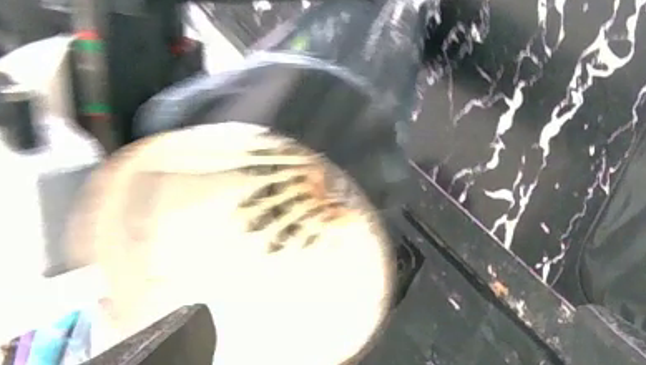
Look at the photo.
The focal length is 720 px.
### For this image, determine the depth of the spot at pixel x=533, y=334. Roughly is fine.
Depth: 43 cm.

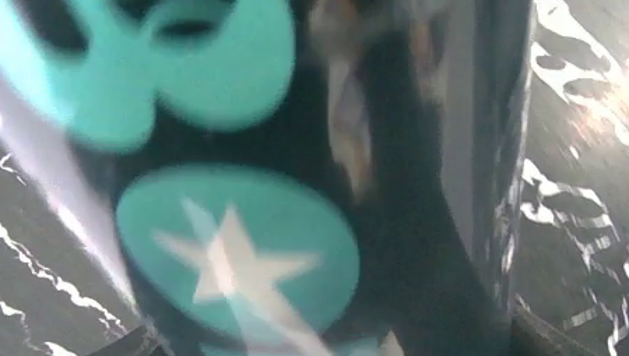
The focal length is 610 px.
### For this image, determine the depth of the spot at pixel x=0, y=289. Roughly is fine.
Depth: 33 cm.

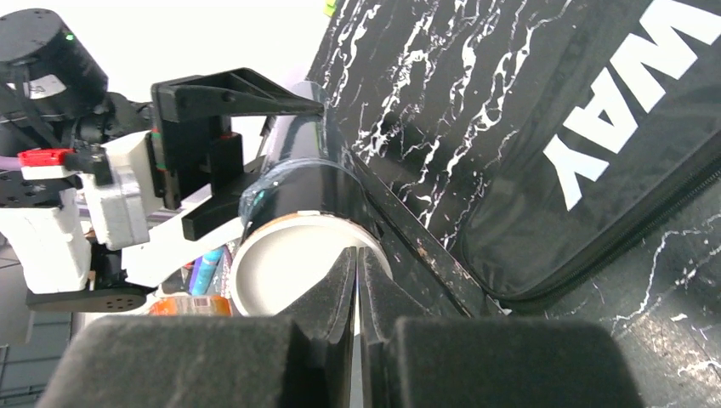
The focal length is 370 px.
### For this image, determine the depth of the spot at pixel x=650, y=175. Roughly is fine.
Depth: 25 cm.

